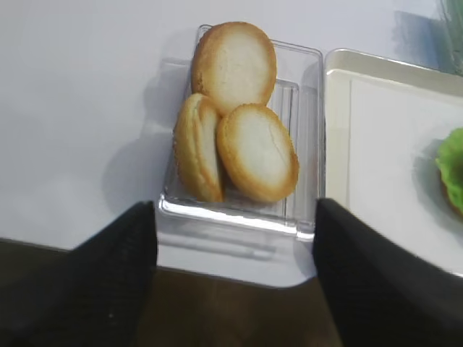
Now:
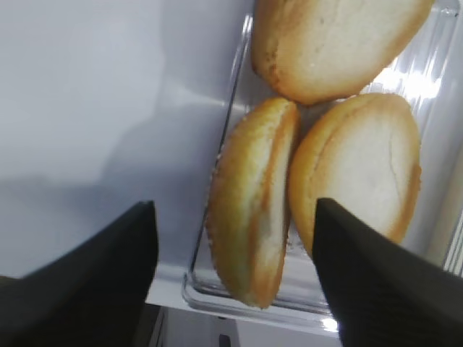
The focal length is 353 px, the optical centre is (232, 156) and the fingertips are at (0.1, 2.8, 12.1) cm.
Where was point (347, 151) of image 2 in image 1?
[244, 121]
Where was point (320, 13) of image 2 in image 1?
[219, 63]
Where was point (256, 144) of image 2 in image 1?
[190, 108]
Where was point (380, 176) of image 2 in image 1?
[267, 145]
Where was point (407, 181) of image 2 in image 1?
[288, 158]
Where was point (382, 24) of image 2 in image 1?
[253, 79]
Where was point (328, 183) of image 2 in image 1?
[236, 133]
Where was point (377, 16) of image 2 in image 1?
[249, 73]
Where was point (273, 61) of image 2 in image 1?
[201, 84]
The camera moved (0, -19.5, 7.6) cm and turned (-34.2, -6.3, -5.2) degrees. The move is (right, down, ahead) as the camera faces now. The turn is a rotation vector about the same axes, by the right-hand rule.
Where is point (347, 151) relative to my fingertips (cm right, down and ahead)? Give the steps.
In image 1: (244, 121)
Lens distortion: small
With the camera's turn undone = (244, 121) rotated by (34.2, 6.3, 5.2) degrees = (310, -137)
Shift in y = -137 - 151 = -288 px
Pixels from centre = -137 - 156 = -293 px
Depth = (focal length * move down - pixels from centre * move ahead) / shift = (353 * (-19.5) - (-293) * 7.6) / (-288) = (-6883.5 - (-2226.8)) / (-288) = -4656.7 / (-288) = 16.2 cm
Right of the camera = (x - centre x) * depth / focal length = (347 - 232) * 16.2 / 353 = 5.3 cm
Down from the camera = (y - centre y) * depth / focal length = (151 - 156) * 16.2 / 353 = -0.2 cm
From the fingertips = (right, down, depth) - fingertips = (5.3, -0.2, 16.2) - (0.1, 2.8, 12.1) = (5.2, -3.0, 4.1) cm
Between the fingers? no
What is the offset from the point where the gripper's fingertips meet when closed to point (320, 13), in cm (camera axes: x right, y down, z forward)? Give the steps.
In image 1: (219, 63)
Lens distortion: small
With the camera's turn undone = (219, 63) rotated by (34.2, 6.3, 5.2) degrees = (288, -250)
Shift in y = -250 - 13 = -263 px
Pixels from centre = -250 - 156 = -406 px
Depth = (focal length * move down - pixels from centre * move ahead) / shift = (353 * (-19.5) - (-406) * 7.6) / (-263) = (-6883.5 - (-3085.6)) / (-263) = -3797.9 / (-263) = 14.4 cm
Right of the camera = (x - centre x) * depth / focal length = (320 - 232) * 14.4 / 353 = 3.6 cm
Down from the camera = (y - centre y) * depth / focal length = (13 - 156) * 14.4 / 353 = -5.8 cm
From the fingertips = (right, down, depth) - fingertips = (3.6, -5.8, 14.4) - (0.1, 2.8, 12.1) = (3.5, -8.6, 2.3) cm
Between the fingers? no
